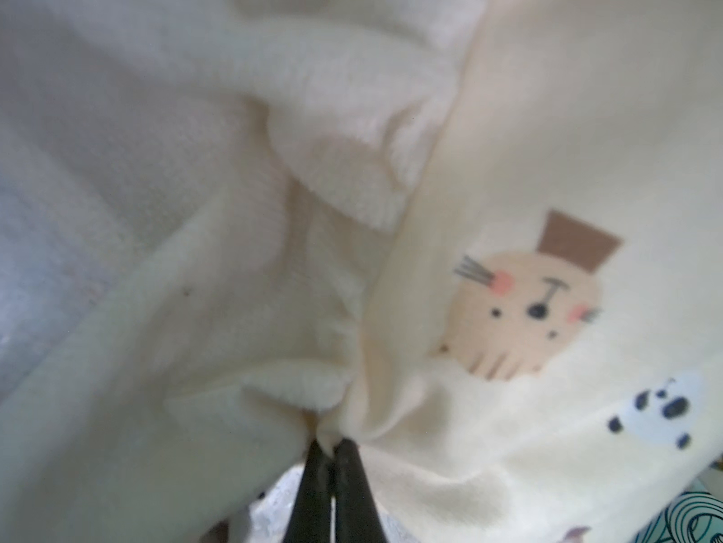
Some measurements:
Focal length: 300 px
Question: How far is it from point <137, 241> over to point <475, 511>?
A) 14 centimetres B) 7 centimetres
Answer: A)

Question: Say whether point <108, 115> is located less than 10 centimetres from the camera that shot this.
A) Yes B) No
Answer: A)

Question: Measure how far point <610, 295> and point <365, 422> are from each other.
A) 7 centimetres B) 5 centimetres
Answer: A)

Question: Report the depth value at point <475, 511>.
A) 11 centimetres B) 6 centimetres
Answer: A)

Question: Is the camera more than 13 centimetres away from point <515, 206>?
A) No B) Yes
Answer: A)

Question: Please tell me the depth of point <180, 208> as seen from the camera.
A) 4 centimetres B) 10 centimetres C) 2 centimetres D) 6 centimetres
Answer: D)

